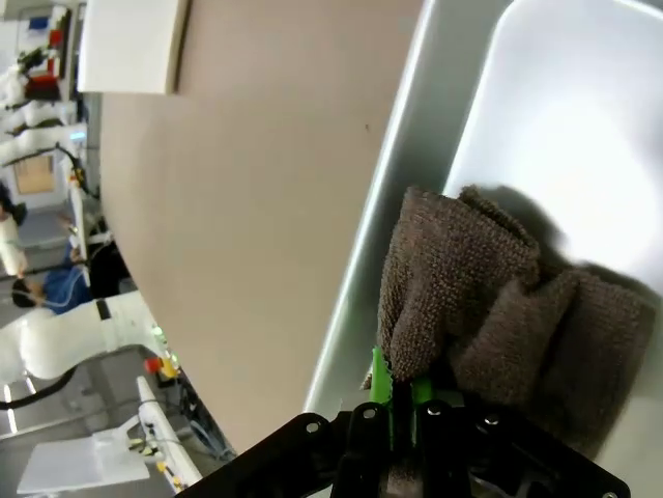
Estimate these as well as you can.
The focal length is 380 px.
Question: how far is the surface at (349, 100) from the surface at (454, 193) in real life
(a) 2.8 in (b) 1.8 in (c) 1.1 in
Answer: (a)

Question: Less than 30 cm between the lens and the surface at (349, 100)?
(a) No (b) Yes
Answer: (b)

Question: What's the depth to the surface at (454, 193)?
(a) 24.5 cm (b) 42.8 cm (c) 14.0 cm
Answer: (c)

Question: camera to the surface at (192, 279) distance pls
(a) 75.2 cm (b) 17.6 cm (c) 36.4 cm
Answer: (c)

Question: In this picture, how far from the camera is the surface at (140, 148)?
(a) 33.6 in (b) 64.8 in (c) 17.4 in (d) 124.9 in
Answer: (c)

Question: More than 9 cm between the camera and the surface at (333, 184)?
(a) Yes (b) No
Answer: (a)

